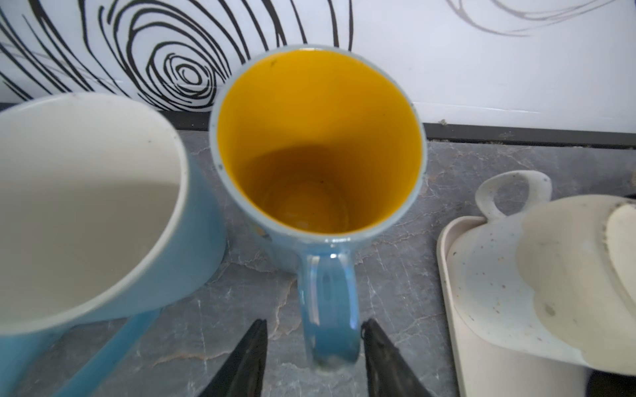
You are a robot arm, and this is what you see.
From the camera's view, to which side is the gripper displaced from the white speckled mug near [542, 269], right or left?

left

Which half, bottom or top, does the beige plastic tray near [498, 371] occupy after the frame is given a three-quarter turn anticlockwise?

bottom

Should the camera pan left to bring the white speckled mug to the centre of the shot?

no

